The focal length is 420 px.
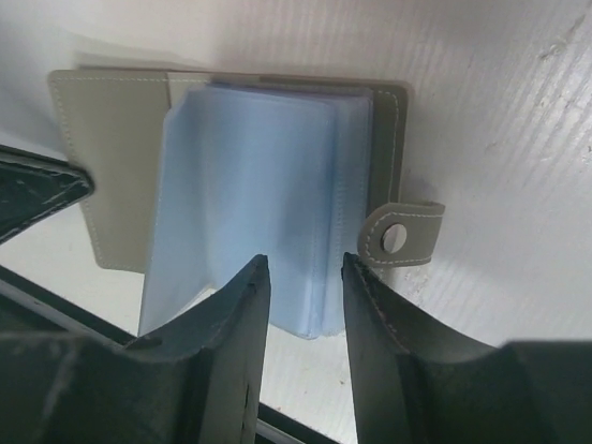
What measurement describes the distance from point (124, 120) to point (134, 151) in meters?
0.015

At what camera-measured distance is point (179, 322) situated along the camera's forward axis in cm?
8.7

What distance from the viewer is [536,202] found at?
0.498 feet

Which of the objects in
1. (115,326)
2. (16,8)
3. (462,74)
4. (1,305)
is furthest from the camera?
(1,305)

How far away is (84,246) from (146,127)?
0.311 feet

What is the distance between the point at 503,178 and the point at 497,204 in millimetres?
10

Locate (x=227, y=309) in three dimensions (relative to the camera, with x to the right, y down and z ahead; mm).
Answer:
(-15, 19, 94)

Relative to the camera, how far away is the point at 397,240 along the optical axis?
14.5 cm

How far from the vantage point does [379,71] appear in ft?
0.507

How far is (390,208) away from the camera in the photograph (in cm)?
14.0

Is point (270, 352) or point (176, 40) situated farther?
point (270, 352)

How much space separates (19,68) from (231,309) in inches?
7.80

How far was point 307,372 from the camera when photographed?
0.725 feet

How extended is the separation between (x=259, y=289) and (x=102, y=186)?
0.135 meters

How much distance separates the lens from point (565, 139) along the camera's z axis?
5.58 inches

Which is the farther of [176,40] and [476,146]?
[176,40]

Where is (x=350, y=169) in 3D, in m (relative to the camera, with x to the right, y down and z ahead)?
(0.019, -0.019, 0.146)

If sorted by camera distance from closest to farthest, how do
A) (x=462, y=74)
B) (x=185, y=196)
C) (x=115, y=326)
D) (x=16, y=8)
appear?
(x=462, y=74), (x=185, y=196), (x=16, y=8), (x=115, y=326)

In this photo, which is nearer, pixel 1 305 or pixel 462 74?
pixel 462 74

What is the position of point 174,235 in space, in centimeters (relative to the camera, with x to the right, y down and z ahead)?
(-5.0, 0.5, 17.4)

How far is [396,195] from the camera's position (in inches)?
6.32

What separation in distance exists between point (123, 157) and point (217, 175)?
0.197 ft

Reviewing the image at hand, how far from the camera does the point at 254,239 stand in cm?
16.9
